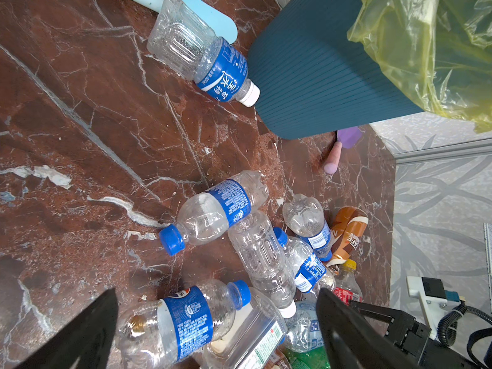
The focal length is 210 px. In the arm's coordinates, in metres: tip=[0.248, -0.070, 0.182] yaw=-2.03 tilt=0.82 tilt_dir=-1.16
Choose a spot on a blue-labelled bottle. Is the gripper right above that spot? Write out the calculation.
Blue-labelled bottle: at (185, 45)
Going straight down, the gripper lands at: (127, 249)
Gap right in the picture ≈ 0.040 m
Gap up in the picture ≈ 0.217 m
Picture right, in the arm's axes = (cos(yaw), sin(yaw)) = (cos(-2.03), sin(-2.03)) = (-0.443, -0.896)
Picture up, in the arm's axes = (-sin(yaw), cos(yaw)) = (0.896, -0.443)
Move = gap right × picture right + gap up × picture up = 0.040 × (-0.443, -0.896) + 0.217 × (0.896, -0.443) = (0.177, -0.132) m
New position = tip + move = (0.248, -0.070) + (0.177, -0.132) = (0.425, -0.202) m
Length of the move = √(0.177² + (-0.132)²) = 0.221 m
Lined up (within 0.02 m)? 0.221 ≥ 0.02, so no
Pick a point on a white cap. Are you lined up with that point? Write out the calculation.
White cap: at (251, 96)
Going straight down, the gripper lands at: (127, 249)
Gap right in the picture ≈ 0.152 m
Gap up in the picture ≈ 0.197 m
Picture right, in the arm's axes = (cos(yaw), sin(yaw)) = (cos(-2.03), sin(-2.03)) = (-0.443, -0.896)
Picture up, in the arm's axes = (-sin(yaw), cos(yaw)) = (0.896, -0.443)
Move = gap right × picture right + gap up × picture up = 0.152 × (-0.443, -0.896) + 0.197 × (0.896, -0.443) = (0.109, -0.223) m
New position = tip + move = (0.248, -0.070) + (0.109, -0.223) = (0.357, -0.293) m
Length of the move = √(0.109² + (-0.223)²) = 0.248 m
Lined up (within 0.02 m)? 0.248 ≥ 0.02, so no
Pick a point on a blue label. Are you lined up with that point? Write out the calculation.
Blue label: at (224, 78)
Going straight down, the gripper lands at: (127, 249)
Gap right in the picture ≈ 0.095 m
Gap up in the picture ≈ 0.198 m
Picture right, in the arm's axes = (cos(yaw), sin(yaw)) = (cos(-2.03), sin(-2.03)) = (-0.443, -0.896)
Picture up, in the arm's axes = (-sin(yaw), cos(yaw)) = (0.896, -0.443)
Move = gap right × picture right + gap up × picture up = 0.095 × (-0.443, -0.896) + 0.198 × (0.896, -0.443) = (0.135, -0.173) m
New position = tip + move = (0.248, -0.070) + (0.135, -0.173) = (0.383, -0.243) m
Length of the move = √(0.135² + (-0.173)²) = 0.219 m
Lined up (within 0.02 m)? 0.219 ≥ 0.02, so no
